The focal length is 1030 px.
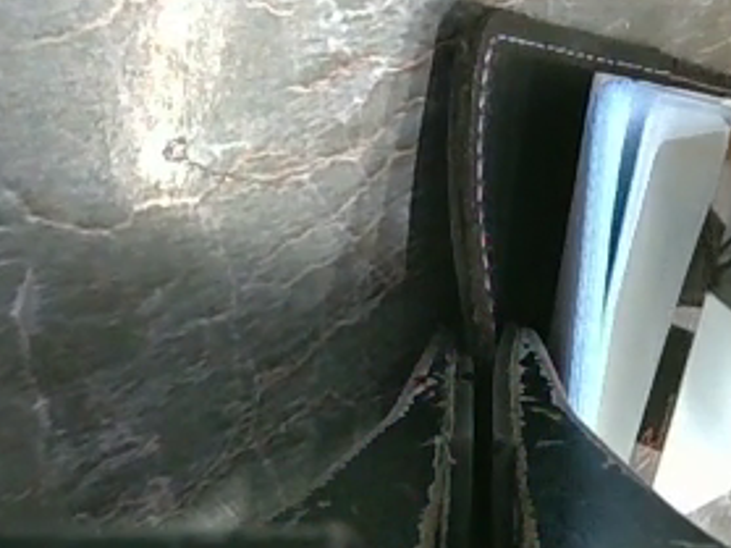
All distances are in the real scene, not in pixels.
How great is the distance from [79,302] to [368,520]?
3.9cm

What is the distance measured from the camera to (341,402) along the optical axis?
140 millimetres

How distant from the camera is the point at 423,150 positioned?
13.4 cm

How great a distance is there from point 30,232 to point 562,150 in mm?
80

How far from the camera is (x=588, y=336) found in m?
0.158

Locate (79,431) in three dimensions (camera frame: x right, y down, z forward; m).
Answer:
(-0.029, 0.016, 0.110)

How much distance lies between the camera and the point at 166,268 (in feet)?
0.364

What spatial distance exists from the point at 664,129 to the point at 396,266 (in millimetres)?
51

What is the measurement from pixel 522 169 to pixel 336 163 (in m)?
0.033

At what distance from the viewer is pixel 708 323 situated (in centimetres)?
19.9

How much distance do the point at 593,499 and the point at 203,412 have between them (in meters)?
0.052

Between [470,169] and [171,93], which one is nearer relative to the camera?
[171,93]

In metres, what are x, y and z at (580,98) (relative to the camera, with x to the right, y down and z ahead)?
(0.032, -0.026, 0.149)

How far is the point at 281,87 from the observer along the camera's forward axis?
11.3cm

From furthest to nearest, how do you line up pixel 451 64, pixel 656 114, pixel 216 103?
pixel 656 114 → pixel 451 64 → pixel 216 103

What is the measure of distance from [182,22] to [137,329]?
1.26 inches

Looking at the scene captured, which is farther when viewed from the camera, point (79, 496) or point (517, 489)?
point (79, 496)

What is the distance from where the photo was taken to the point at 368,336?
139 millimetres

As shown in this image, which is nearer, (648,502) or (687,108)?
(648,502)

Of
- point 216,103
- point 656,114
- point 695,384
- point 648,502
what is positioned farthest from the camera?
point 695,384

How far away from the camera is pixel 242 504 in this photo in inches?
5.20

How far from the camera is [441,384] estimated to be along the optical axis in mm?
121

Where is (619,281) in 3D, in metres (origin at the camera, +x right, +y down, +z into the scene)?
(0.041, 0.001, 0.162)
